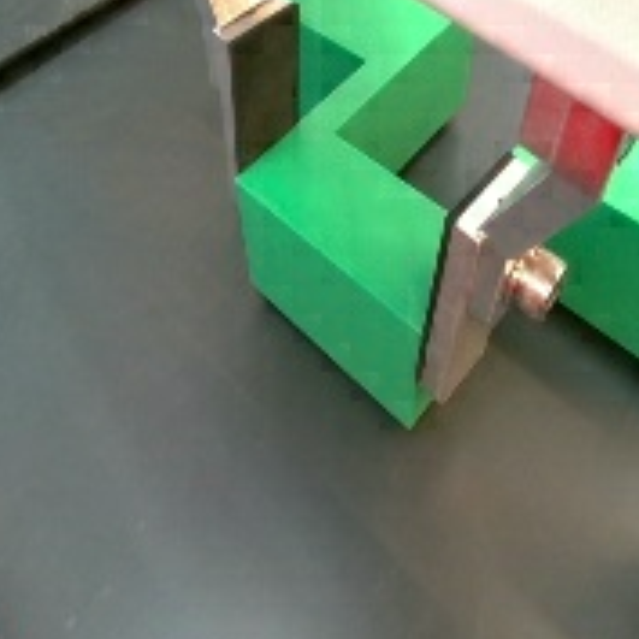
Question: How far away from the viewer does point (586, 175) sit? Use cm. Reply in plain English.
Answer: Close to 9.8 cm.

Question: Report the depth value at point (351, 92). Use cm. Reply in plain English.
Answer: 18.4 cm or so.

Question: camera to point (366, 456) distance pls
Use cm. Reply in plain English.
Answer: Its depth is about 14.7 cm.

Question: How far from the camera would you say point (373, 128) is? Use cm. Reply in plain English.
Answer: About 19.0 cm from the camera.

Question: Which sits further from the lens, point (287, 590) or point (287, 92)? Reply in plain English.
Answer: Point (287, 92) is deeper.

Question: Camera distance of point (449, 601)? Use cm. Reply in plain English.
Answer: It's roughly 12.7 cm from the lens.

